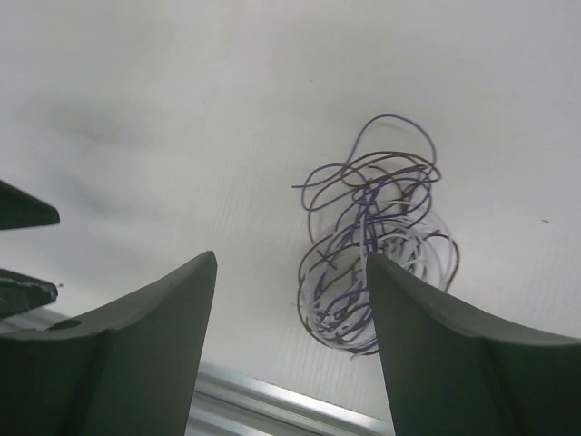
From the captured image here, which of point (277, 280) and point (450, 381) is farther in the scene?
point (277, 280)

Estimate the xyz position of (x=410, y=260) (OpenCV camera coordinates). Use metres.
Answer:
(0.094, 0.030, 0.280)

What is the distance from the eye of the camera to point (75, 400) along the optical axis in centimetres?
5.9

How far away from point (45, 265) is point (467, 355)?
0.394 meters

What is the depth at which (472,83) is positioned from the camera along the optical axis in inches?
10.91

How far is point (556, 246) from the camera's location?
260 millimetres

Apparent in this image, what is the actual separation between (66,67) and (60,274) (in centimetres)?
20.6

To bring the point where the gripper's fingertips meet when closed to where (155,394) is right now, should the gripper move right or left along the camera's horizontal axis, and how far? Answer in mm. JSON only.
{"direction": "left", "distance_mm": 32}

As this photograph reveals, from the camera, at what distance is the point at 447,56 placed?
0.924 feet

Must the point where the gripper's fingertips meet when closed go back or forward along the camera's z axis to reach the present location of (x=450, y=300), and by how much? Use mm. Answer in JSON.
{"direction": "back", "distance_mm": 56}

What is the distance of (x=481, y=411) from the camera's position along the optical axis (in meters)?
0.063

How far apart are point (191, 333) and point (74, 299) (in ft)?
0.943

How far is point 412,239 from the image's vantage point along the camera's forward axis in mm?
280

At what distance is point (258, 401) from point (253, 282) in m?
0.102

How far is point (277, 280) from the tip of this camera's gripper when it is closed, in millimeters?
154

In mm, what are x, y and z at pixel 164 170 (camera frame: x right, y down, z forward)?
(-117, -48, 325)

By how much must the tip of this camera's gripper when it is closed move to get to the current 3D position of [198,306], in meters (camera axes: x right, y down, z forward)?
(-0.031, 0.011, -0.027)

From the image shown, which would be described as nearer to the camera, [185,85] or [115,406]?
[115,406]

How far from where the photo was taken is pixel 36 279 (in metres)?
0.185

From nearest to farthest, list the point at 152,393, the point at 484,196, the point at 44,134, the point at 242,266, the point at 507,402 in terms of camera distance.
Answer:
the point at 507,402 < the point at 152,393 < the point at 484,196 < the point at 242,266 < the point at 44,134

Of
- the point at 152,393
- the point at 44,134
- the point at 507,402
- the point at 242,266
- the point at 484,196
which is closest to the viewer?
the point at 507,402

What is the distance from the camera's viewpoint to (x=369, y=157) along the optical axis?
289 millimetres

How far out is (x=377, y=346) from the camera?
0.282m

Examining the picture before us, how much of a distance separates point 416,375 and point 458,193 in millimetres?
217

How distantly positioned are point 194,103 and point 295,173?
0.116m

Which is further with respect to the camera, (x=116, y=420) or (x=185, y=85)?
(x=185, y=85)

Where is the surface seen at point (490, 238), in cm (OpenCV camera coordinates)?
(15.2, 1.2, 26.9)
